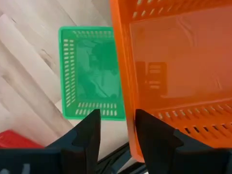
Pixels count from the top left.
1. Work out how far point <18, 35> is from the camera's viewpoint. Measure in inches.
That's 11.1 in.
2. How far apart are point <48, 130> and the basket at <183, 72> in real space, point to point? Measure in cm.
The distance is about 29.0 cm.
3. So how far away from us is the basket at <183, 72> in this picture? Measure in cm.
It's about 19.4 cm away.
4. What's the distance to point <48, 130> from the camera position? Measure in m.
Roughly 0.333 m.
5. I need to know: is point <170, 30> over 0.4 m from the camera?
no
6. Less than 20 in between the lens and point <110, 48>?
yes
